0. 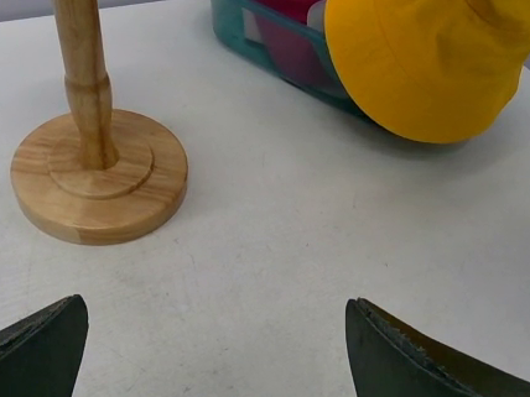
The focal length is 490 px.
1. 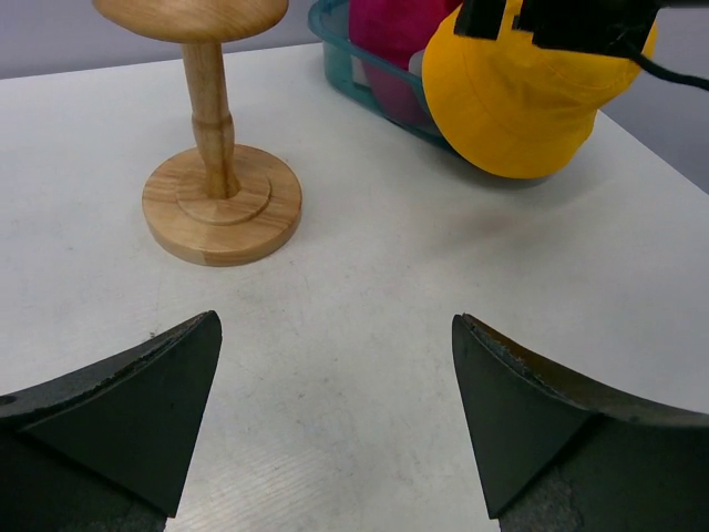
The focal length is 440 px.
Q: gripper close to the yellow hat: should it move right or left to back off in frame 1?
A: left
